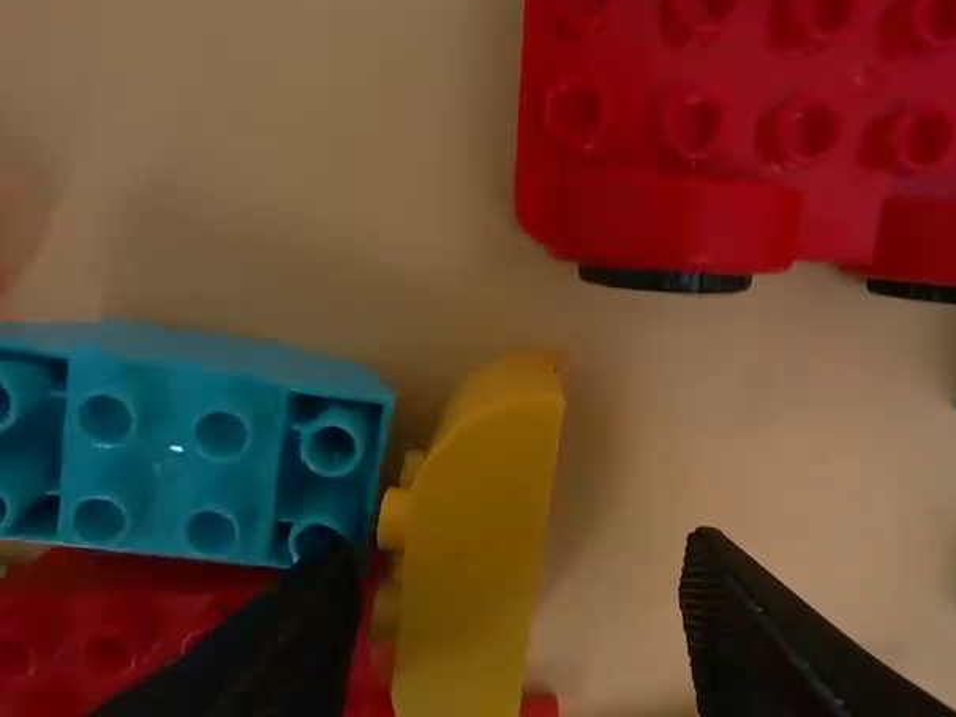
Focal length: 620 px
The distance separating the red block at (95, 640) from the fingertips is 2.6 inches.
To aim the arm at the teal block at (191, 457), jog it 1.9 inches left and 0.7 inches up.
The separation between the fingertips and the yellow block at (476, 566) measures 0.4 inches.
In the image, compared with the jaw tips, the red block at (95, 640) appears lower.
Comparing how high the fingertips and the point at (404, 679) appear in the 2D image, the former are higher.
